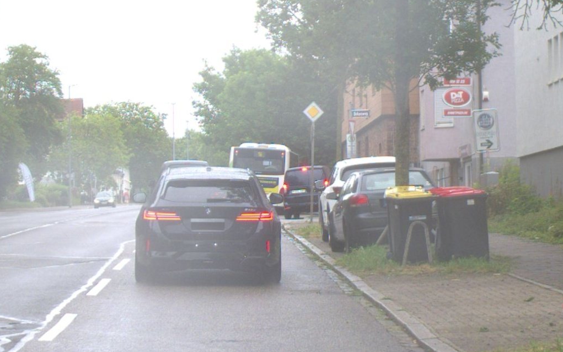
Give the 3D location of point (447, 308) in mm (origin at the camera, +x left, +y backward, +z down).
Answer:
(-1763, -20115, 1391)

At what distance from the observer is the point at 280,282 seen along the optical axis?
2364 cm

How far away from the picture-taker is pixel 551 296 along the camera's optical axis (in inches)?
829

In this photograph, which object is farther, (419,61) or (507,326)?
(419,61)

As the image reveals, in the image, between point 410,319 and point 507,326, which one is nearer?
point 507,326

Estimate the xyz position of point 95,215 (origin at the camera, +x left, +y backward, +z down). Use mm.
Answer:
(2301, -23301, 483)

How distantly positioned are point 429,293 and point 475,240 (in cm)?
445

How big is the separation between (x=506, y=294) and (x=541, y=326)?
13.8ft

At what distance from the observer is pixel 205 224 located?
23239 millimetres

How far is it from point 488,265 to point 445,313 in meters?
6.30

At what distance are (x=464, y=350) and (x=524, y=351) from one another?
0.84 m

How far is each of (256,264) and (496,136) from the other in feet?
104

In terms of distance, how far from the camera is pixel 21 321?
729 inches

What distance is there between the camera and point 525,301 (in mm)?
20474

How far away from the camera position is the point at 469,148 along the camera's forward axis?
66.7 m

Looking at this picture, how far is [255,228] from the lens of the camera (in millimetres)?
23355

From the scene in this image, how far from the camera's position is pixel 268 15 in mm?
50666

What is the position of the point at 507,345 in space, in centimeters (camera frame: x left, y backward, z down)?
(-188, -1575, 140)

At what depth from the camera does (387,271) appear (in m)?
25.9

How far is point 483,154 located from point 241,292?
4147 cm

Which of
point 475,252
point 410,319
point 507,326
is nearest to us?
point 507,326

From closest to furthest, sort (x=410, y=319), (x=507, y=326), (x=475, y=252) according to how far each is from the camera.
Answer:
(x=507, y=326) → (x=410, y=319) → (x=475, y=252)
